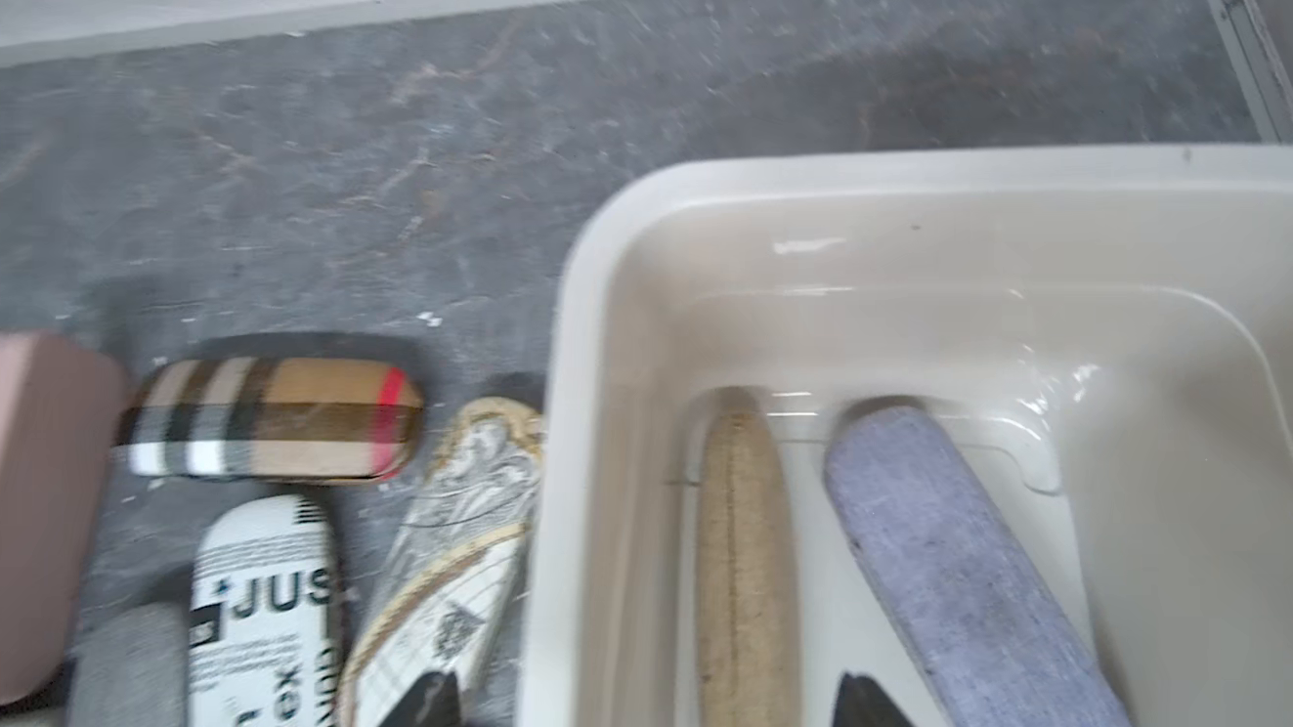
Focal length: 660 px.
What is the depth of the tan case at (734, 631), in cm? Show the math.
Physical size ≈ 3.9 cm
Endpoints: (695, 632), (800, 630)
Size in the image = √((800 − 695)² + (632 − 630)²) = 105 px
Distance from the camera = focal length × physical size ÷ size in the image = 660 × 3.9 ÷ 105 = 24.5 cm
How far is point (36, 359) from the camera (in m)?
0.323
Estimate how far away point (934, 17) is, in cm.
40.3
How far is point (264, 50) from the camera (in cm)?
45.5
